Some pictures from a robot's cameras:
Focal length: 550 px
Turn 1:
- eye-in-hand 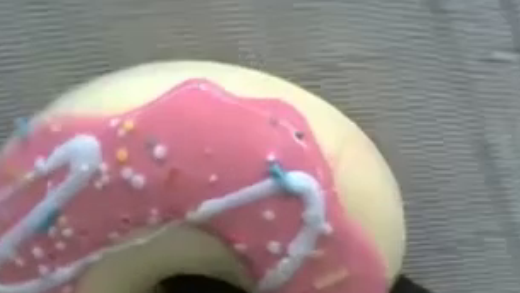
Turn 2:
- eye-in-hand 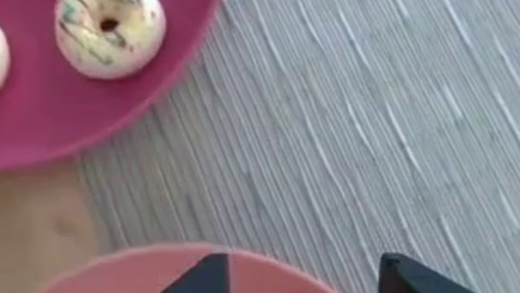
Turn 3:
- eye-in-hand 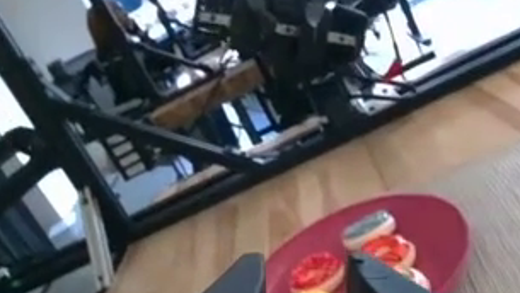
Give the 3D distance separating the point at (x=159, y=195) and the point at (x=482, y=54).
Roughly 20.6 in

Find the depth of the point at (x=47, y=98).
Roughly 30.3 in

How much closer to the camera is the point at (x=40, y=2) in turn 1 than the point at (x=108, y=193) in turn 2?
5.5 in

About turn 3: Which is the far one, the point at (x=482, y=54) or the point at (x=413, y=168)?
The point at (x=482, y=54)

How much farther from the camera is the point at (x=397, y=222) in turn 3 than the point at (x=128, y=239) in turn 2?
9.6 in

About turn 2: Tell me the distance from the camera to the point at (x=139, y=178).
Roughly 9.8 in

